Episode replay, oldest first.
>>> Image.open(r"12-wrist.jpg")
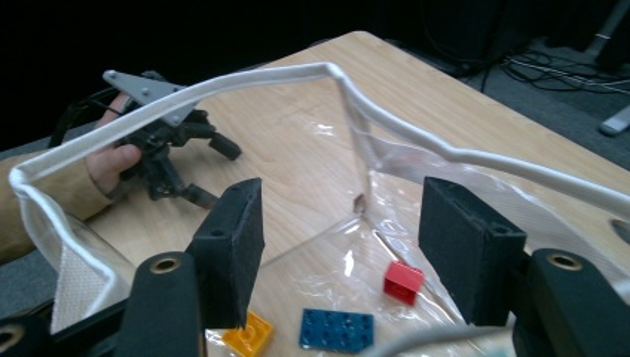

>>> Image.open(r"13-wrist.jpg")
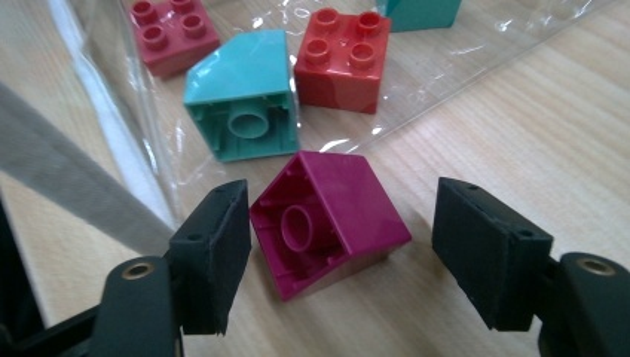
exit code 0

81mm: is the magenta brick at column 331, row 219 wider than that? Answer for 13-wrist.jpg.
nope
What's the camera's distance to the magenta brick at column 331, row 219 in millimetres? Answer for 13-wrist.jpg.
It's 78mm away.
